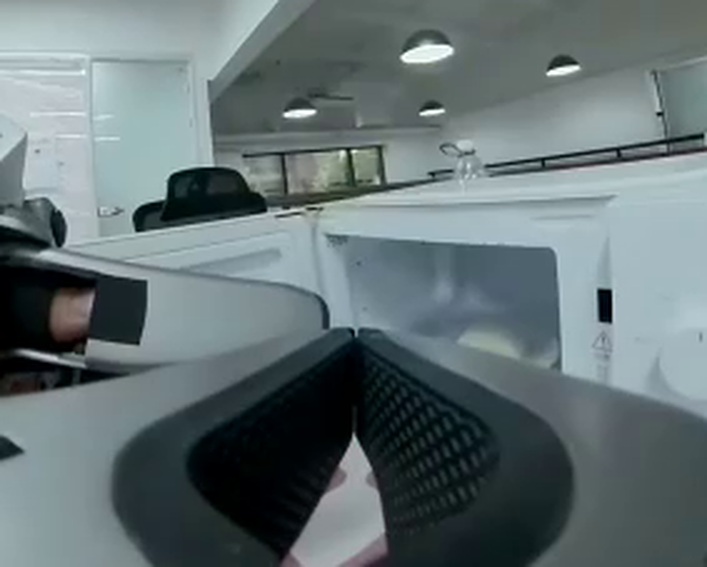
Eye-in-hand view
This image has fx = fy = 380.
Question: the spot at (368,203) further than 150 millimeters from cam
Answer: Yep

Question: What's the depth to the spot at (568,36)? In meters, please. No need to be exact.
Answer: 3.88 meters

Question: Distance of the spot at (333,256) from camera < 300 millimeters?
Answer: Nope

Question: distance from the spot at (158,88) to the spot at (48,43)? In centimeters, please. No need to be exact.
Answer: 107 centimeters

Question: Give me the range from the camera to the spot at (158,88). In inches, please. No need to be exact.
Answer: 112 inches

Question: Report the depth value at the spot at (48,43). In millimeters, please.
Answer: 2246 millimeters

